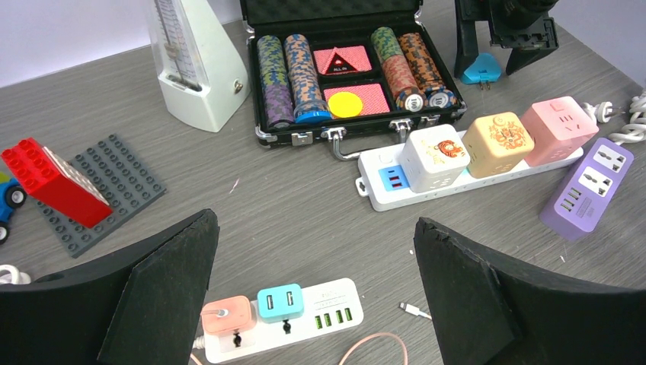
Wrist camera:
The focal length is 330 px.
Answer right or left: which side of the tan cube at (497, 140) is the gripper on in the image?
Left.
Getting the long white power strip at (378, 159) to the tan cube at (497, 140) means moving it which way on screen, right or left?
Right.
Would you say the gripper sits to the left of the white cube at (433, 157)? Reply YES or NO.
YES.
